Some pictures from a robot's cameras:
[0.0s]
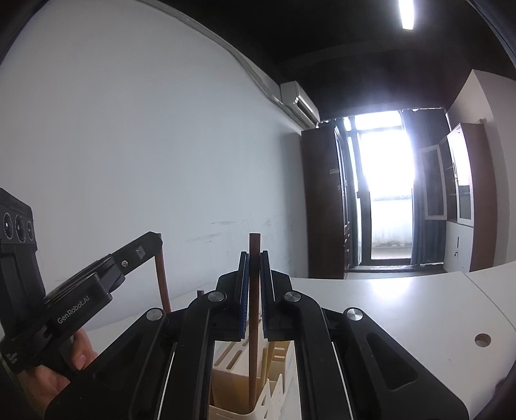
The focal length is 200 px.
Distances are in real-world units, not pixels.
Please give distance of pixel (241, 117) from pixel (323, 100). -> 6 ft
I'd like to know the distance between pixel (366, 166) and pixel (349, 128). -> 2 ft
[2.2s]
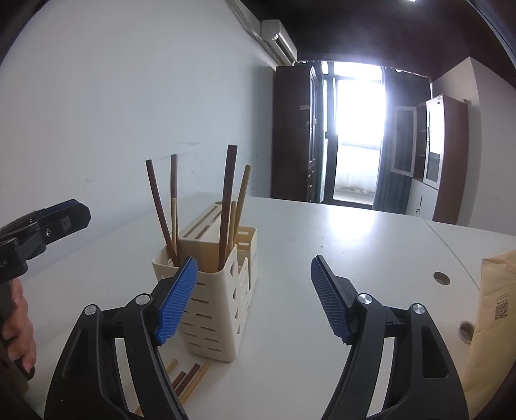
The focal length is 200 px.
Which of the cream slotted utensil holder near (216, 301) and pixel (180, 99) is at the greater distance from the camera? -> pixel (180, 99)
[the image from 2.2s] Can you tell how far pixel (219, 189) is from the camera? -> 4 ft
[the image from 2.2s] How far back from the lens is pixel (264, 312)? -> 1 ft
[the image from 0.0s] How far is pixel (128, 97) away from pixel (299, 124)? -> 7 ft
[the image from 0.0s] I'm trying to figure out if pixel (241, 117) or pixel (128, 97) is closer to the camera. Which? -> pixel (128, 97)
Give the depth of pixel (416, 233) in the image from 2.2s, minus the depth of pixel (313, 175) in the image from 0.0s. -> -5 ft
